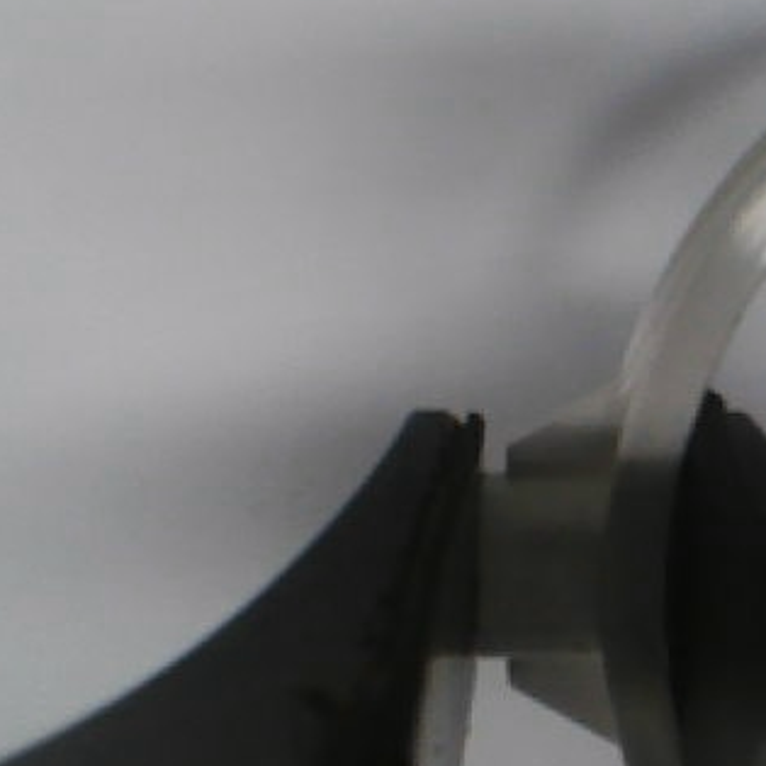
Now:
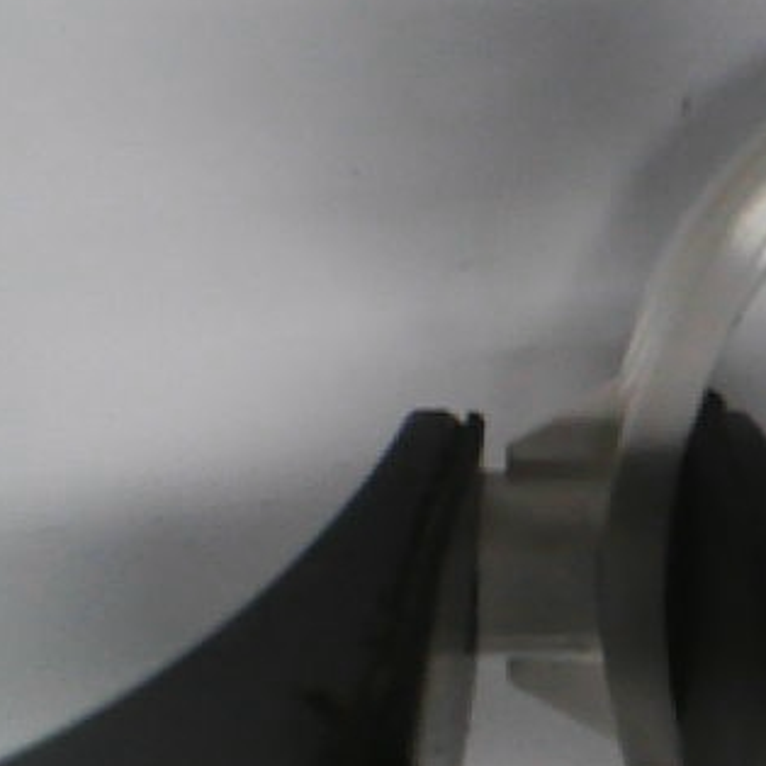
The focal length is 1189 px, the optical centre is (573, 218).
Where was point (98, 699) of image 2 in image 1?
hidden
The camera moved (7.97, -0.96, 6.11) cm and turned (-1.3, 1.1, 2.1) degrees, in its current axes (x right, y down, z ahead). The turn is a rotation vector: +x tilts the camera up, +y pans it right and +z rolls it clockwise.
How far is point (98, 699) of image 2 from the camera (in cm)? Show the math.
Same point in image 1: hidden, so can't triangulate
Estimated depth ≈ 14.5 cm
